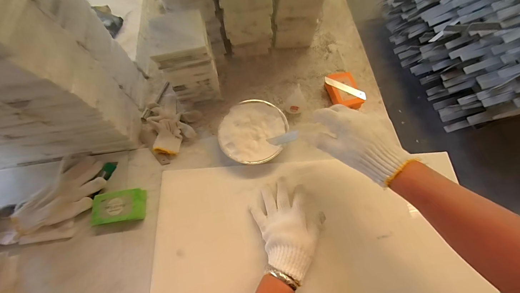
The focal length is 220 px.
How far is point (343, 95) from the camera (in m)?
0.511
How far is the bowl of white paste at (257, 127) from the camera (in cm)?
48.4
